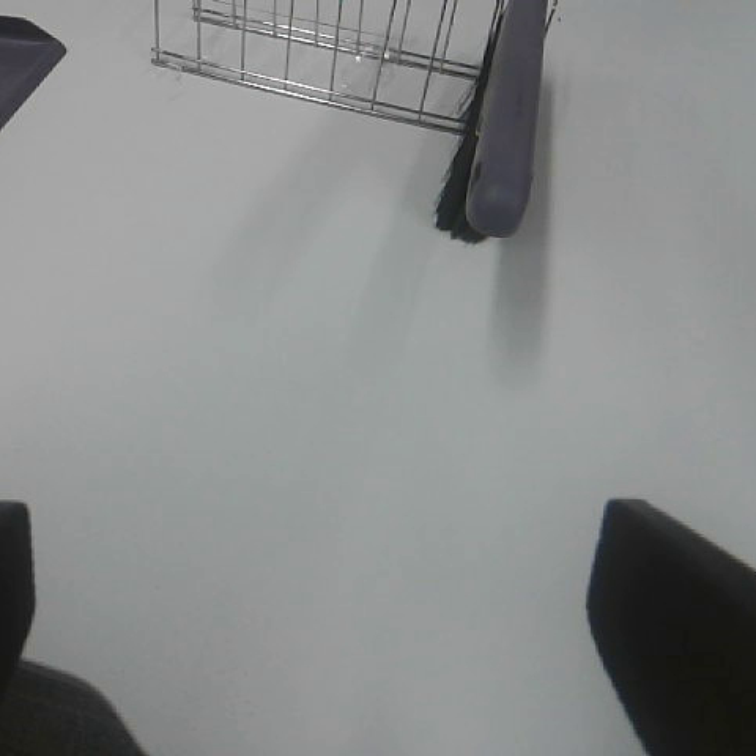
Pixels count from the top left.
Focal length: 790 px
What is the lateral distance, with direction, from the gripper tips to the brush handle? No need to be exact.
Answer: 101 millimetres right.
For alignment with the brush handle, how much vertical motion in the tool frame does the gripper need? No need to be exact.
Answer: 37 millimetres up.
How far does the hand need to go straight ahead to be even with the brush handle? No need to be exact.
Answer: Roughly 296 millimetres.
